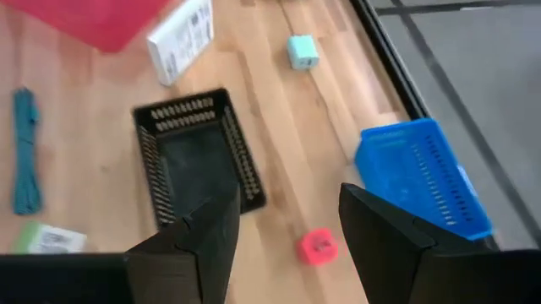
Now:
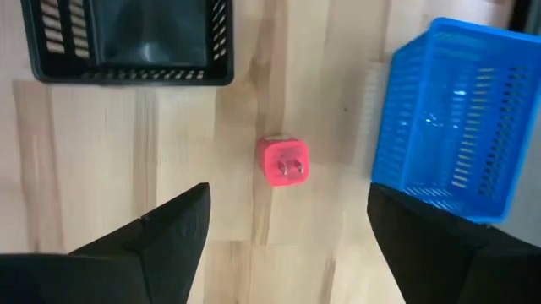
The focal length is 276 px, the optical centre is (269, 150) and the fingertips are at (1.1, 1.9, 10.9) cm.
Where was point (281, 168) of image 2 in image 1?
[317, 250]
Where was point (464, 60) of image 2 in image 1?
[398, 145]
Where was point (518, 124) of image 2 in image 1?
[451, 166]
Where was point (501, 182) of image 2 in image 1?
[471, 205]
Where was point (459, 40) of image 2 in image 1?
[386, 136]
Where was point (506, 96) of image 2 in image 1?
[435, 153]
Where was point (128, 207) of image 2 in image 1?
out of view
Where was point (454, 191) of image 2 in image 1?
[451, 228]
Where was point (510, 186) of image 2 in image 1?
[477, 205]
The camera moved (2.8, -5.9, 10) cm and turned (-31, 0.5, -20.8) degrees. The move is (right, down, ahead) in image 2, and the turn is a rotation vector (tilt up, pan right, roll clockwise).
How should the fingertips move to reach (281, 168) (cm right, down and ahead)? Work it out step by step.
In image 1: (317, 250)
Lens distortion: small
Without the rotation = (317, 250) rotated by (31, -0.5, 20.8) degrees = (302, 109)
Shift in y = 109 - 168 = -59 px
Pixels from centre = 109 - 150 = -41 px
Depth = (focal length × move down - pixels from centre × move ahead) / shift = (276 × (-5.9) - (-41) × 10) / (-59) = (-1628.4 - (-410)) / (-59) = -1218.4 / (-59) = 20.7 cm
Right of the camera = (x - centre x) × depth / focal length = (281 - 269) × 20.7 / 276 = 0.9 cm
Down from the camera = (y - centre y) × depth / focal length = (168 - 150) × 20.7 / 276 = 1.3 cm
From the fingertips = (right, down, depth) - fingertips = (0.9, 1.3, 20.7) - (1.1, 1.9, 10.9) = (-0.2, -0.6, 9.8) cm
Would the fingertips close on that exact spot? no
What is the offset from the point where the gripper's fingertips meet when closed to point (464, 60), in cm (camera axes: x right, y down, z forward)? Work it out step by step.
In image 1: (398, 145)
Lens distortion: small, but the parallax is too slight for a reliable depth
Depth ≈ 25.7 cm
Right of the camera ≈ 18.5 cm
Down from the camera ≈ -8.5 cm
From the fingertips = (right, down, depth) - fingertips = (18.5, -8.5, 25.7) - (1.1, 1.9, 10.9) = (17.4, -10.4, 14.8) cm
Would the fingertips close on that exact spot? no
